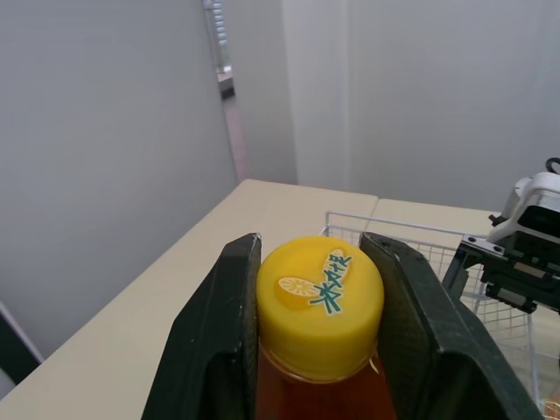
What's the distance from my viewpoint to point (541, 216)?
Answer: 208 millimeters
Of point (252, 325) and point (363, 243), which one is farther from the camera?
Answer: point (363, 243)
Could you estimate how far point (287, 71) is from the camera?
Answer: 870 millimeters
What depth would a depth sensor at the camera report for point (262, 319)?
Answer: 77 millimeters
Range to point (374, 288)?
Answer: 78 millimeters
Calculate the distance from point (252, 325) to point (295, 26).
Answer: 903 millimeters
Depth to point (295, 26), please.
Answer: 838 millimeters
